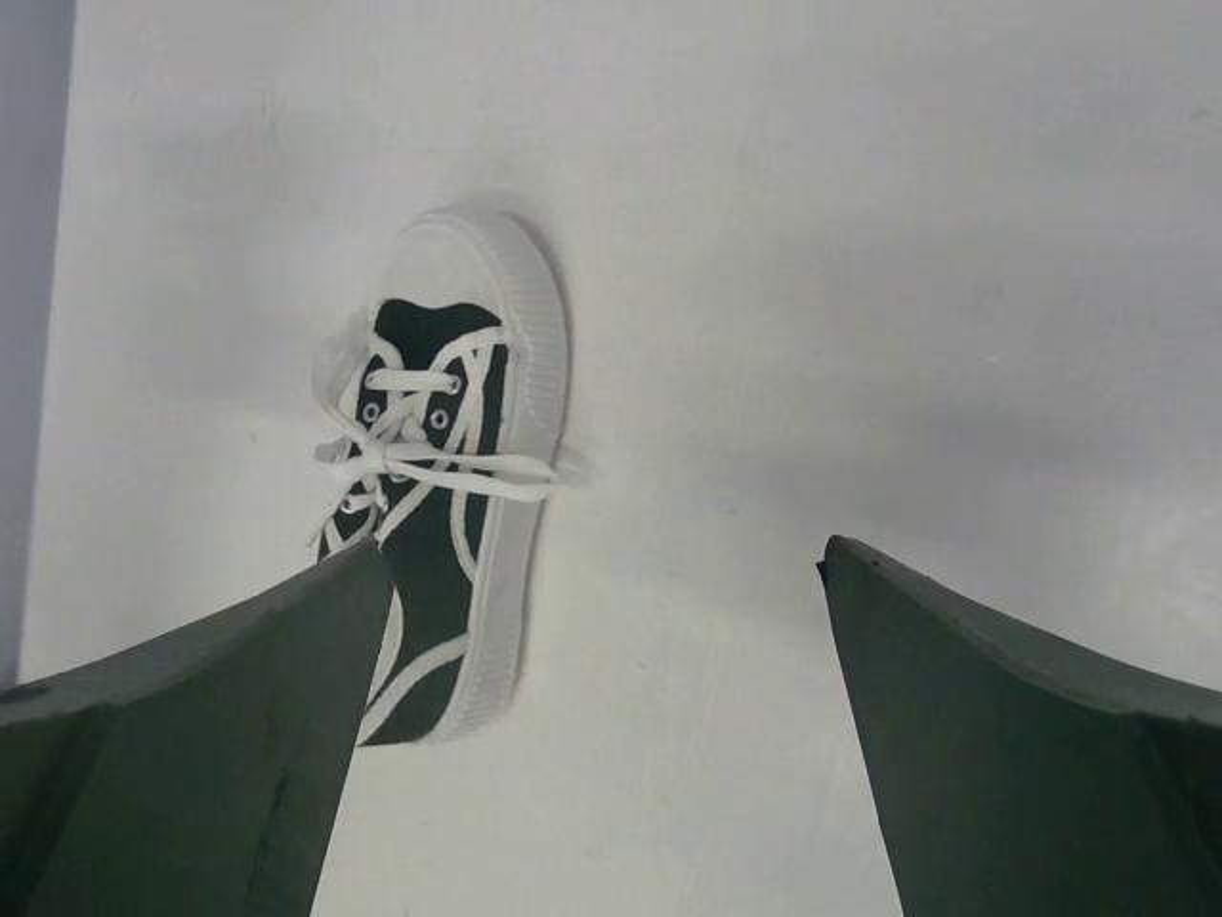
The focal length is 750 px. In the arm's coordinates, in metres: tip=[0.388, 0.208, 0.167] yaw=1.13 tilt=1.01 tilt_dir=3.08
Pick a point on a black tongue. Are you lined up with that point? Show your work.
Black tongue: pixel (417, 329)
Where the gripper would land if lowered straight down: (820, 522)
Error right in the picture ~ -0.166 m
Error up in the picture ~ 0.083 m
Picture right, in the arm's axes = (cos(yaw), sin(yaw)) = (cos(1.13), sin(1.13)) = (0.427, 0.904)
Picture up, in the arm's axes = (-sin(yaw), cos(yaw)) = (-0.904, 0.427)
Move = error right * picture right + error up * picture up = -0.166 * (0.427, 0.904) + 0.083 * (-0.904, 0.427) = (-0.146, -0.115) m
Goal = tip + move = (0.388, 0.208) + (-0.146, -0.115) = (0.242, 0.093) m
Distance to move = sqrt((-0.146)**2 + (-0.115)**2) = 0.186 m
Lined up (within 0.02 m)? 0.186 >= 0.02, so no
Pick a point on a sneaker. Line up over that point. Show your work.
Sneaker: pixel (443, 383)
Where the gripper would land if lowered straight down: (820, 522)
Error right in the picture ~ -0.145 m
Error up in the picture ~ 0.057 m
Picture right, in the arm's axes = (cos(yaw), sin(yaw)) = (cos(1.13), sin(1.13)) = (0.427, 0.904)
Picture up, in the arm's axes = (-sin(yaw), cos(yaw)) = (-0.904, 0.427)
Move = error right * picture right + error up * picture up = -0.145 * (0.427, 0.904) + 0.057 * (-0.904, 0.427) = (-0.113, -0.107) m
Goal = tip + move = (0.388, 0.208) + (-0.113, -0.107) = (0.275, 0.101) m
Distance to move = sqrt((-0.113)**2 + (-0.107)**2) = 0.156 m
Lined up already (within 0.02 m)? 0.156 >= 0.02, so no
